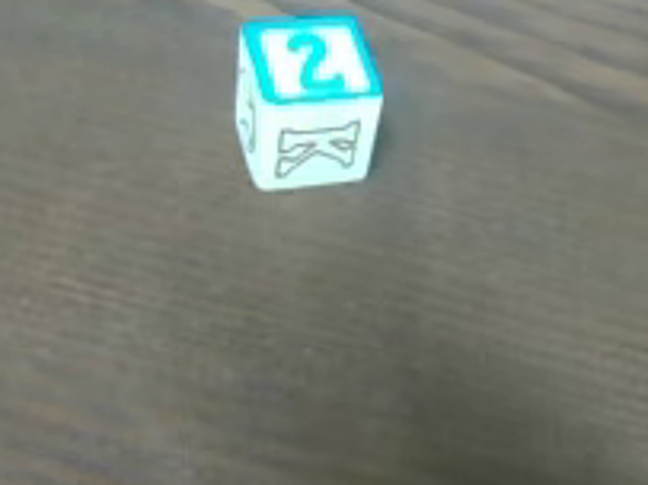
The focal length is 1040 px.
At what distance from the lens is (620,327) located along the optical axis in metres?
0.251

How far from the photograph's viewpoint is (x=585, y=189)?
0.915 feet

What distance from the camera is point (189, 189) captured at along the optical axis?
0.263 metres

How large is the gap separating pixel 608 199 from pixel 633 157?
19 millimetres

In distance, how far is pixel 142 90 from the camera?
28.3cm

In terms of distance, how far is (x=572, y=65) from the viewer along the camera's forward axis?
31.1 cm

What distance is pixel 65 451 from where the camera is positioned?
216 millimetres

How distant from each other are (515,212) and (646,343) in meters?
0.049

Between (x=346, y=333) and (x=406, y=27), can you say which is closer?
(x=346, y=333)

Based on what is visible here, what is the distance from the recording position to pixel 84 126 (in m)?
0.273

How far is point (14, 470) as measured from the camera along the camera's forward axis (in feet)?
0.695

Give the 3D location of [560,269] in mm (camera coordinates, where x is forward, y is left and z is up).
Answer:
(261, -60, -7)

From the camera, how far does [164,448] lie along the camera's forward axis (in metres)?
0.219

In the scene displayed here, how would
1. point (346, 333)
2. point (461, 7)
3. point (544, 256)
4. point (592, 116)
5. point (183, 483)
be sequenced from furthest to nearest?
point (461, 7)
point (592, 116)
point (544, 256)
point (346, 333)
point (183, 483)

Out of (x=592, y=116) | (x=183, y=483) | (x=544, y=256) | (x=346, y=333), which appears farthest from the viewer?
(x=592, y=116)

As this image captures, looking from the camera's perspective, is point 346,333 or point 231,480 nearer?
point 231,480

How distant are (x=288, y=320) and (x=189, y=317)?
2.3 cm

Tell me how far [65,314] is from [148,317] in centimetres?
1.8

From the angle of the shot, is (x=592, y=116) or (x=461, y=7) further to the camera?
(x=461, y=7)

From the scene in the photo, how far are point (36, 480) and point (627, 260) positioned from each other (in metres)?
0.153

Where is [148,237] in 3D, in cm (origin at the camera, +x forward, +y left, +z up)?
(25.2, 4.1, 0.1)

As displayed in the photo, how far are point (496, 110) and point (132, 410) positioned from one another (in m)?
0.136

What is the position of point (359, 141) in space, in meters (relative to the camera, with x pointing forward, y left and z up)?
(0.258, -0.009, 0.024)
